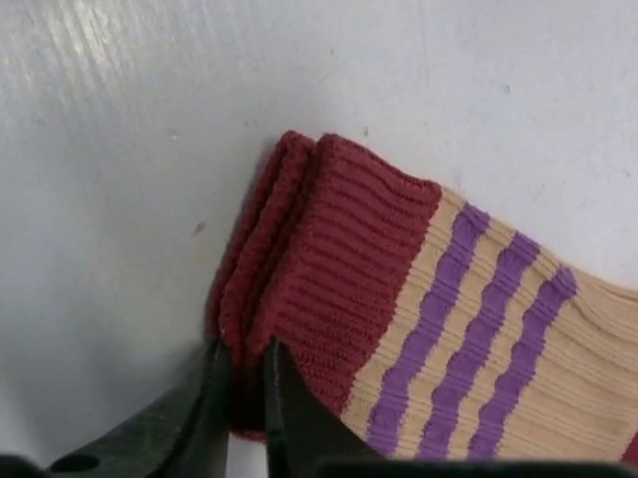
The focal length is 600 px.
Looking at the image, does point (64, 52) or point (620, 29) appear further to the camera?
point (620, 29)

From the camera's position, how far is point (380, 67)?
15.2 centimetres

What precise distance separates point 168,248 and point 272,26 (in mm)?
56

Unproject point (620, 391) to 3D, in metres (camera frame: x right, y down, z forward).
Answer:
(0.105, 0.053, 0.211)

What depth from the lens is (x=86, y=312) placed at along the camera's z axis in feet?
0.417

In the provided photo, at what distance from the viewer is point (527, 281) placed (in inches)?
6.86

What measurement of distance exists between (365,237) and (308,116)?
0.032 meters

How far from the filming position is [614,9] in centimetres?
18.6

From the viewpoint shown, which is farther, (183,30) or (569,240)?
(569,240)

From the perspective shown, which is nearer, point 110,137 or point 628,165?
point 110,137

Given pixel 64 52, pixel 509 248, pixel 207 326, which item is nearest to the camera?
pixel 64 52

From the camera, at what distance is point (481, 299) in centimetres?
16.7

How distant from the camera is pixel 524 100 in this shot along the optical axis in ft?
0.576

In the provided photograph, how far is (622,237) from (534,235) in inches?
1.57

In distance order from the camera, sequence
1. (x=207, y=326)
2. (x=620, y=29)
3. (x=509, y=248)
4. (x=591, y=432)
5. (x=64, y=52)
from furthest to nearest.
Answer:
(x=591, y=432)
(x=620, y=29)
(x=509, y=248)
(x=207, y=326)
(x=64, y=52)

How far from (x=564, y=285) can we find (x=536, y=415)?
0.145 feet

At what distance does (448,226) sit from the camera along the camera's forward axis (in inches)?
6.15

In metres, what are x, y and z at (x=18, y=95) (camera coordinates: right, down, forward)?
(-0.060, -0.029, 0.115)

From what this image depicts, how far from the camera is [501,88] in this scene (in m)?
0.171

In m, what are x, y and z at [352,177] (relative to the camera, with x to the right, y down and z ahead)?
(0.007, -0.014, 0.138)

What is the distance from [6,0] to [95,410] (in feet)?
0.289

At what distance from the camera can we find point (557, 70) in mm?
180

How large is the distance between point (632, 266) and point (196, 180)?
0.157 metres
